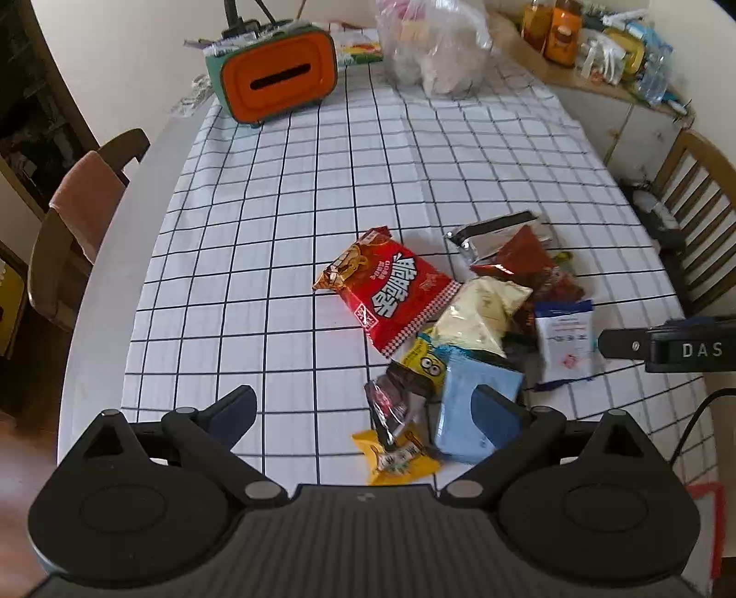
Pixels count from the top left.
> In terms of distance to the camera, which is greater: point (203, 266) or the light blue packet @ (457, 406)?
point (203, 266)
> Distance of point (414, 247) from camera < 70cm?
yes
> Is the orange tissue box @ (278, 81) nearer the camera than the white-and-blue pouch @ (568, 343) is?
no
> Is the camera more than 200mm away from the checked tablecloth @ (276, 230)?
yes
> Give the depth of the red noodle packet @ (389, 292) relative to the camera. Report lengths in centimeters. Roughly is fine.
30cm
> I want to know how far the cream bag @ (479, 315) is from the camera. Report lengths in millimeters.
258mm
